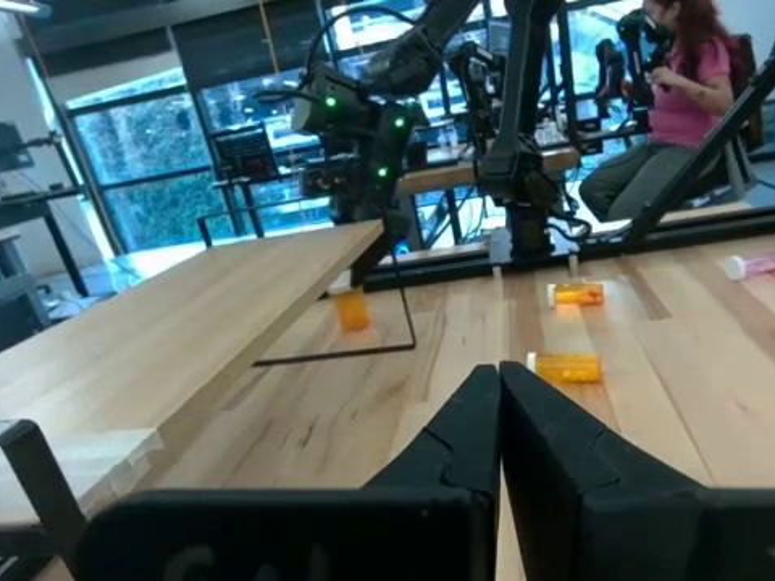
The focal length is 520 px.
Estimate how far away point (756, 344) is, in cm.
45.9
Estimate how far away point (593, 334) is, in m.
0.54
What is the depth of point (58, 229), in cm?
385.1
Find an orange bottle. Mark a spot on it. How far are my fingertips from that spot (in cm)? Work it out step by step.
Where the fingertips would meet: at (494, 387), depth ≈ 11.0 cm
Orange bottle: at (582, 292), depth ≈ 60.3 cm
Forward = object depth - fingertip depth = 60.3 - 11.0 = 49.3 cm
Right of the fingertips ≈ 14.6 cm
Down from the fingertips ≈ -2.2 cm
Straight-line distance = sqrt(forward^2 + right^2 + down^2) = sqrt(49.3^2 + 14.6^2 + (-2.2)^2) = 51.5 cm
